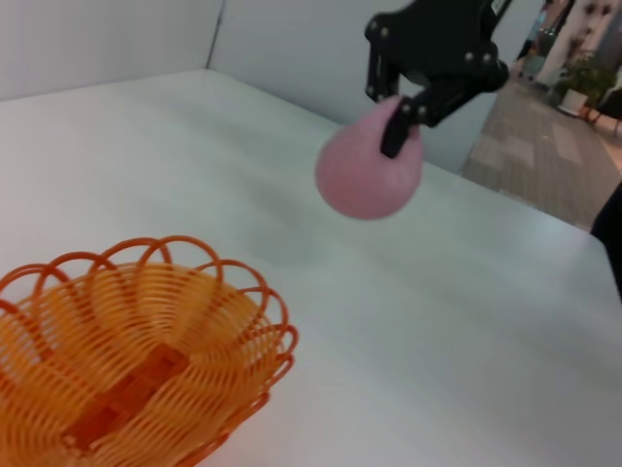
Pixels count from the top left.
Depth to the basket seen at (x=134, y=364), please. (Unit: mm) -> ~289 millimeters
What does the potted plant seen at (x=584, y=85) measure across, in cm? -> ~42.2 centimeters
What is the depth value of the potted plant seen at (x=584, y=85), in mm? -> ~5724 millimeters
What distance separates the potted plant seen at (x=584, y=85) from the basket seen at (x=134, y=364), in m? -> ~6.280 meters
